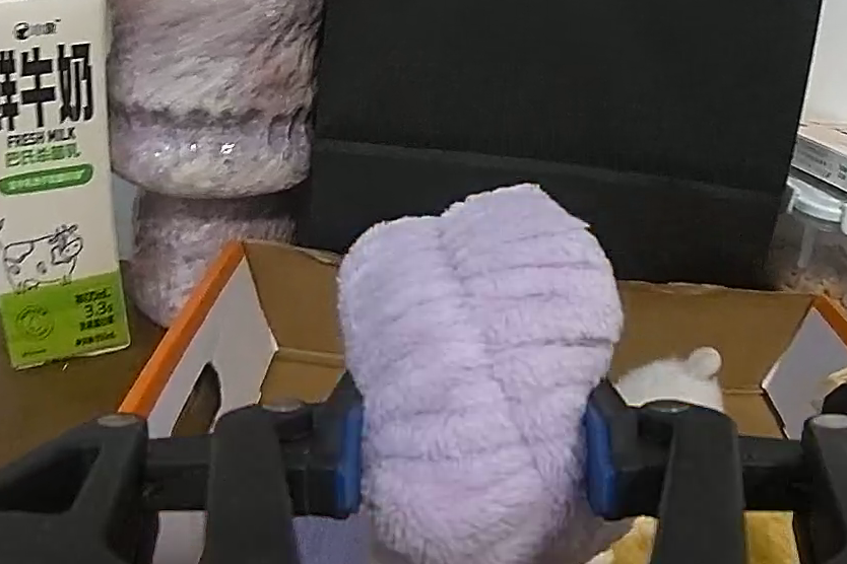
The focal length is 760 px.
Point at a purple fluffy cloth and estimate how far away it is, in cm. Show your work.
Location: (479, 314)
Endpoints: (365, 404), (607, 370)
Apparent size = sqrt((607 - 365)^2 + (404 - 370)^2) = 244 px
Actual size: about 4.2 cm
Distance = focal length * actual size / apparent size = 760 * 4.2 / 244 = 13.1 cm
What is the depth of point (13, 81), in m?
0.309
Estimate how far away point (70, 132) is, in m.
0.336
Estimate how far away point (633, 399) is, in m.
0.283
